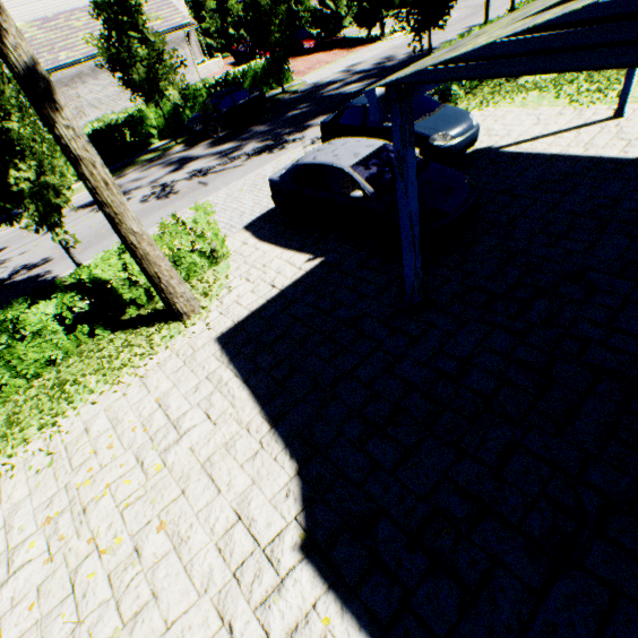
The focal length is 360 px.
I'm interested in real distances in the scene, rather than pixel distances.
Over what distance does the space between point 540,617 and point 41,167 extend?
11.2m

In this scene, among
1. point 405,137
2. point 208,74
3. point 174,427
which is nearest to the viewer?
point 405,137

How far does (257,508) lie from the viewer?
425 cm

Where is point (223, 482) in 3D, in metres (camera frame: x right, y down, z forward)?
(-1.25, 2.12, 4.59)

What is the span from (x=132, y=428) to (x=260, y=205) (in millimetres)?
7613

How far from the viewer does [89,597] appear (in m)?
3.90

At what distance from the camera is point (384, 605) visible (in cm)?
334

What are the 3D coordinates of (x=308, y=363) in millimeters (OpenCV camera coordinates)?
(-186, 721, 5801)

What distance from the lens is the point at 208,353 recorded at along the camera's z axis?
6.53m

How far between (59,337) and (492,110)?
558 inches

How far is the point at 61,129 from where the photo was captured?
210 inches

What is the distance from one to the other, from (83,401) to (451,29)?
32.1 meters

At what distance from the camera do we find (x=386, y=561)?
360cm

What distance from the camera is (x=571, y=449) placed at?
4024 mm

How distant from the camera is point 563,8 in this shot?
10.2 feet

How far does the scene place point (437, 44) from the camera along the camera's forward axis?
23364mm

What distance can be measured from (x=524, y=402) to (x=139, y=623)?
4.96 metres

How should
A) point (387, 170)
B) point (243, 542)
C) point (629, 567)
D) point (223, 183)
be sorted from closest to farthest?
point (629, 567), point (243, 542), point (387, 170), point (223, 183)

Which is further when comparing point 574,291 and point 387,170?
point 387,170

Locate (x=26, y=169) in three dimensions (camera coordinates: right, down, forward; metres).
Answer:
(-6.60, -3.38, 7.91)

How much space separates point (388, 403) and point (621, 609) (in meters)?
2.73

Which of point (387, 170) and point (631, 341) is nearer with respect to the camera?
point (631, 341)

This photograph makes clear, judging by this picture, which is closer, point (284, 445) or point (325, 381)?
point (284, 445)
